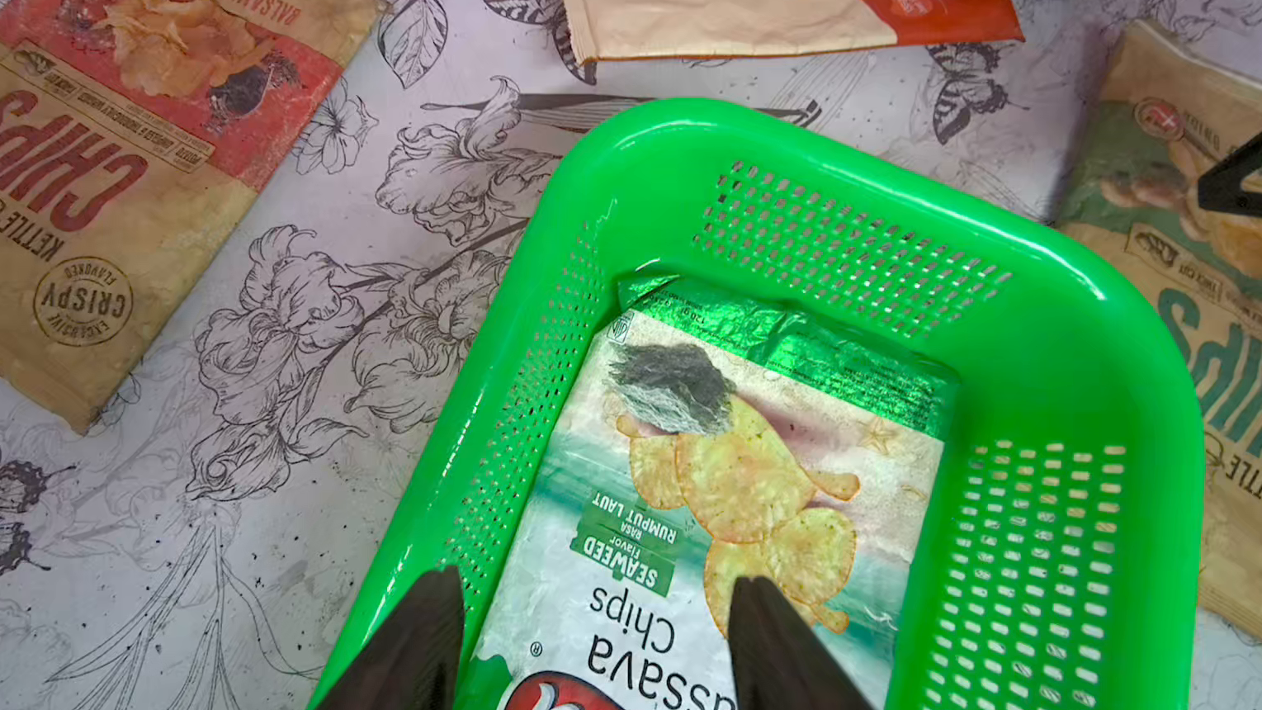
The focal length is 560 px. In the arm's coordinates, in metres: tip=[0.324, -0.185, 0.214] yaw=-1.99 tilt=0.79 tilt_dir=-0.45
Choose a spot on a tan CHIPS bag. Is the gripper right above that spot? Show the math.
Tan CHIPS bag: pixel (39, 205)
Spot straight below the gripper: (589, 530)
Gap right in the image ≈ -0.303 m
Gap up in the image ≈ 0.156 m
Image right, in the arm's axes = (cos(yaw), sin(yaw)) = (cos(-1.99), sin(-1.99)) = (-0.407, -0.913)
Image up, in the arm's axes = (-sin(yaw), cos(yaw)) = (0.913, -0.407)
Move = gap right × image right + gap up × image up = -0.303 × (-0.407, -0.913) + 0.156 × (0.913, -0.407) = (0.266, 0.213) m
New position = tip + move = (0.324, -0.185) + (0.266, 0.213) = (0.590, 0.028) m
Distance to move = √(0.266² + 0.213²) = 0.341 m
Lined up (within 0.02 m)? 0.341 ≥ 0.02, so no
